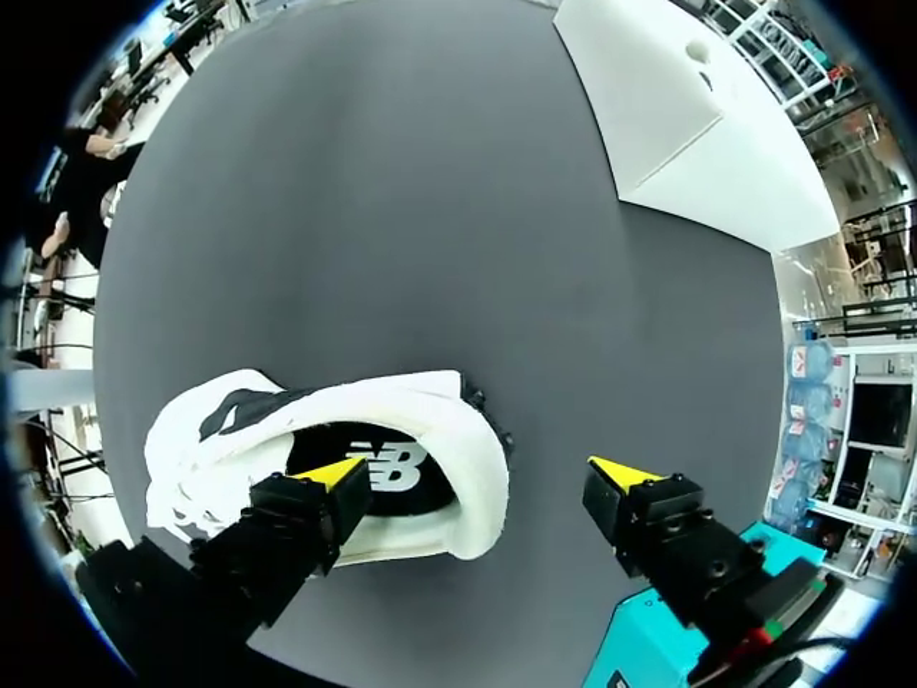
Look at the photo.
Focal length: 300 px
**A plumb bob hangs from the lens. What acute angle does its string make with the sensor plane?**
85°

